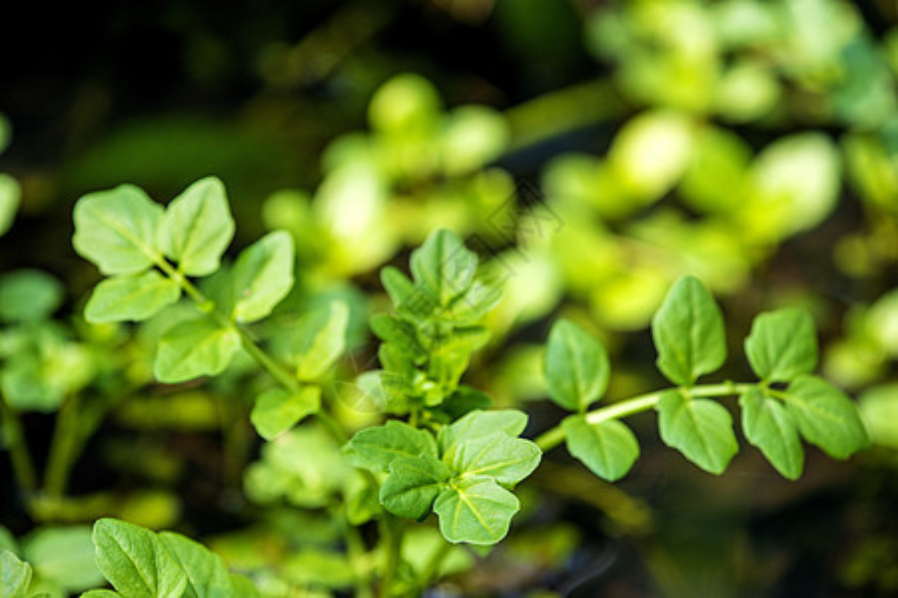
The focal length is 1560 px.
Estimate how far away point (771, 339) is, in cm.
27.6
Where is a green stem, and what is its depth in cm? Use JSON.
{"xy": [637, 407], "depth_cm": 26.9}
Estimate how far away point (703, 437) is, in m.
0.264
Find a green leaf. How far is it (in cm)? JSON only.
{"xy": [689, 333], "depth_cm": 27.4}
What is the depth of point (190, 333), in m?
0.273
